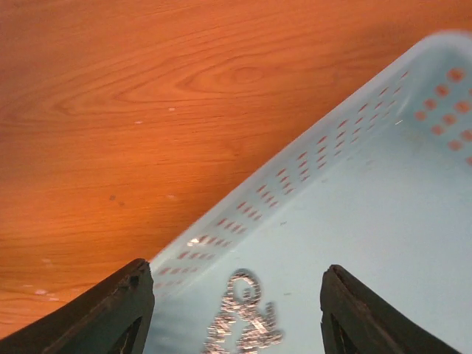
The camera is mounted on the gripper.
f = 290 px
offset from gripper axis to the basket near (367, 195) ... Right: 9.6 centimetres; down: 4.0 centimetres.
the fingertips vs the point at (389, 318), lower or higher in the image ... Higher.
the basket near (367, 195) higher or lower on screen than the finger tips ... Higher.
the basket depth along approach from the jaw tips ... 11.6 centimetres.
